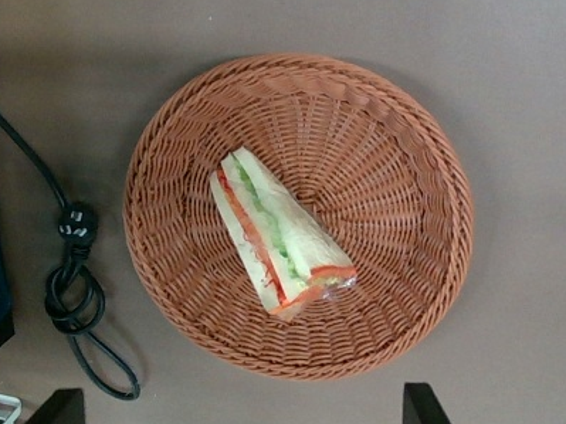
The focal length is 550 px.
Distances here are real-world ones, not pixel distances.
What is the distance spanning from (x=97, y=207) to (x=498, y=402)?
0.44 meters

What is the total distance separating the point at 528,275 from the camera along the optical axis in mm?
495

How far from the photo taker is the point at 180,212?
20.15 inches

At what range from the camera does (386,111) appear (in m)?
0.43

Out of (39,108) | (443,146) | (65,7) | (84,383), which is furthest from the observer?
(84,383)

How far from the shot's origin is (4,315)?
57.4 centimetres

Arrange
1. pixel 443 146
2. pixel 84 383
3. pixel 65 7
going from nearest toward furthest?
pixel 443 146, pixel 65 7, pixel 84 383

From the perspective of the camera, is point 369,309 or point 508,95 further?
point 369,309

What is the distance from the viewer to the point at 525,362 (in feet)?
1.72

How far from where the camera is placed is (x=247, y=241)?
45.2 cm

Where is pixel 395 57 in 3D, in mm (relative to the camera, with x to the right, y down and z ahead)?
(94, -130, 451)

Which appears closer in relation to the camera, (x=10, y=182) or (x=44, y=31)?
(x=44, y=31)

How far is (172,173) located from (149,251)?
7.2cm

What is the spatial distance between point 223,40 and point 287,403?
37.0 centimetres

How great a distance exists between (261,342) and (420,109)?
0.851 feet

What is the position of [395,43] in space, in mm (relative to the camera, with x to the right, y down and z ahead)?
(94, -141, 447)

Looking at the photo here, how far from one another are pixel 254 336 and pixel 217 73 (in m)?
0.24

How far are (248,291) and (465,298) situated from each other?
0.674 feet

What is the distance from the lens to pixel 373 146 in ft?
1.54

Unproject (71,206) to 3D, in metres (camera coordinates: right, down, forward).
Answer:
(-0.197, -0.006, 0.530)

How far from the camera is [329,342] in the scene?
51.5 centimetres

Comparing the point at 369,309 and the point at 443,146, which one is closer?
the point at 443,146

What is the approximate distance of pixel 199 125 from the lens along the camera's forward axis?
18.66 inches
